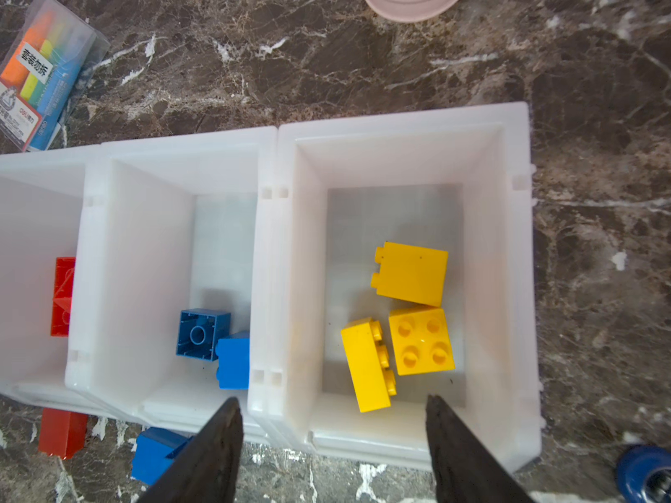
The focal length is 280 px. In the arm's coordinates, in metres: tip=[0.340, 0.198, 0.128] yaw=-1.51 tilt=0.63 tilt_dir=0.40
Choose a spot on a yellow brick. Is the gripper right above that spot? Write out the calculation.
Yellow brick: at (366, 353)
Going straight down, the gripper lands at: (361, 355)
Offset right in the picture ≈ 0.002 m
Offset up in the picture ≈ 0.002 m
Picture right, in the arm's axes = (cos(yaw), sin(yaw)) = (cos(-1.51), sin(-1.51)) = (0.061, -0.998)
Picture up, in the arm's axes = (-sin(yaw), cos(yaw)) = (0.998, 0.061)
Move = offset right × picture right + offset up × picture up = 0.002 × (0.061, -0.998) + 0.002 × (0.998, 0.061) = (0.002, -0.002) m
Goal = tip + move = (0.340, 0.198) + (0.002, -0.002) = (0.342, 0.196) m
Distance to move = √(0.002² + (-0.002)²) = 0.003 m
Lined up (within 0.02 m)? 0.003 < 0.02, so yes
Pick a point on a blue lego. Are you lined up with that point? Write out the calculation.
Blue lego: at (204, 323)
Going straight down, the gripper lands at: (361, 355)
Offset right in the picture ≈ -0.124 m
Offset up in the picture ≈ 0.014 m
Picture right, in the arm's axes = (cos(yaw), sin(yaw)) = (cos(-1.51), sin(-1.51)) = (0.061, -0.998)
Picture up, in the arm's axes = (-sin(yaw), cos(yaw)) = (0.998, 0.061)
Move = offset right × picture right + offset up × picture up = -0.124 × (0.061, -0.998) + 0.014 × (0.998, 0.061) = (0.006, 0.125) m
Goal = tip + move = (0.340, 0.198) + (0.006, 0.125) = (0.346, 0.323) m
Distance to move = √(0.006² + 0.125²) = 0.125 m
Lined up (within 0.02 m)? 0.125 ≥ 0.02, so no
